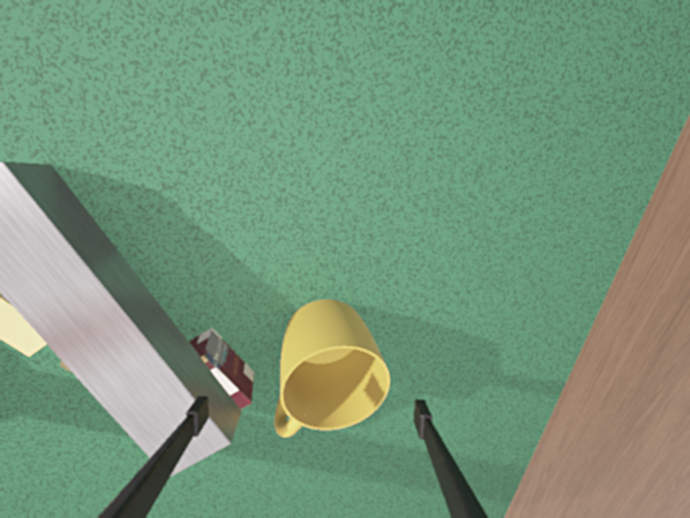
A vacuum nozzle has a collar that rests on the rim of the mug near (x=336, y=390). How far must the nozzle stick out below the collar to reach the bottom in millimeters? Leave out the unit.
62

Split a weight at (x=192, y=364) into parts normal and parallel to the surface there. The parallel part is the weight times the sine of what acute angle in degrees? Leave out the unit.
90

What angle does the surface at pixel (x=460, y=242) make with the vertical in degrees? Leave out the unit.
90

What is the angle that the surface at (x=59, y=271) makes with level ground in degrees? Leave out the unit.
13

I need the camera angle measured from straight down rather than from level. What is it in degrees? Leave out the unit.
27

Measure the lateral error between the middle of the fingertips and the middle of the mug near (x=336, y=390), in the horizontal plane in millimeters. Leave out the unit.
33

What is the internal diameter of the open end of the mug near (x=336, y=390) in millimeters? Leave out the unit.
72

